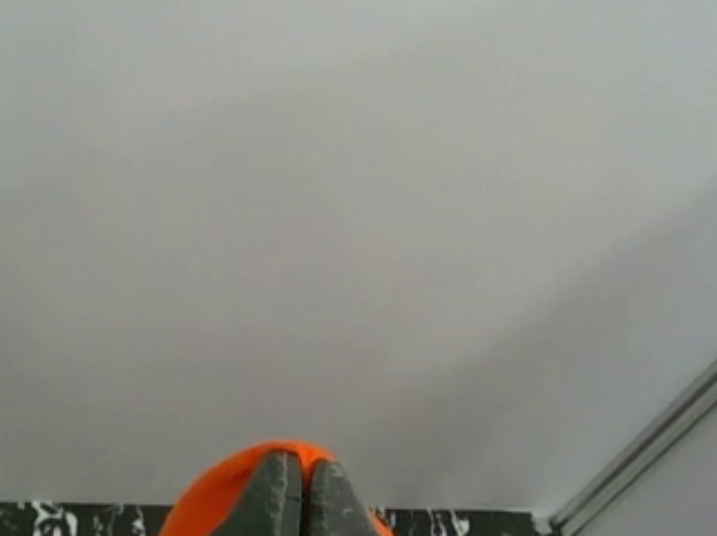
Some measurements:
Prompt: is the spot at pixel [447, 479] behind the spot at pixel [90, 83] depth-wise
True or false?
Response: true

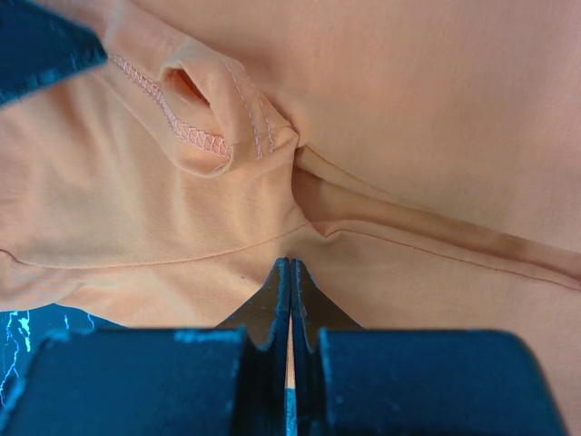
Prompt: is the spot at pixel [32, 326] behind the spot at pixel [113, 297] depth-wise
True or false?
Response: true

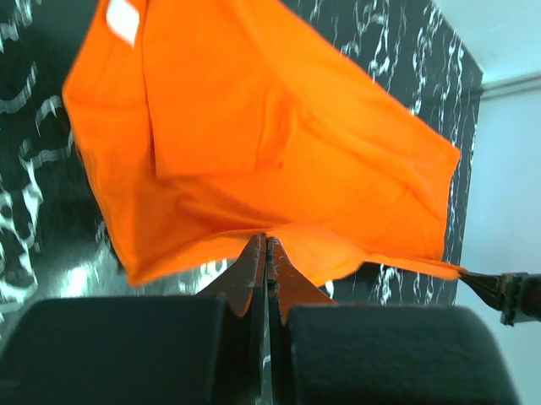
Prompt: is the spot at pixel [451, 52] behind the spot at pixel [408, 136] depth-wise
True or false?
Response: true

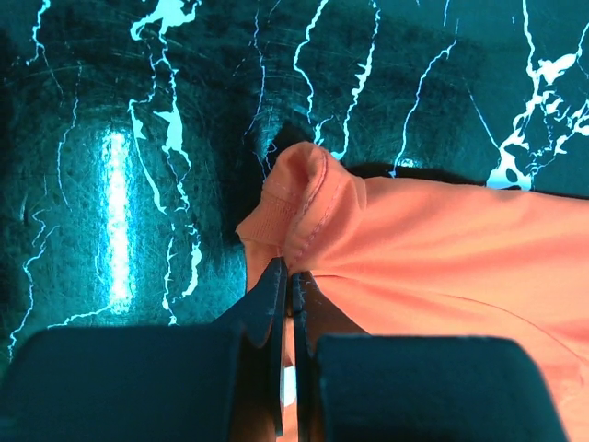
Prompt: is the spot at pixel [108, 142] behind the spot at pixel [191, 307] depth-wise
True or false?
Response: false

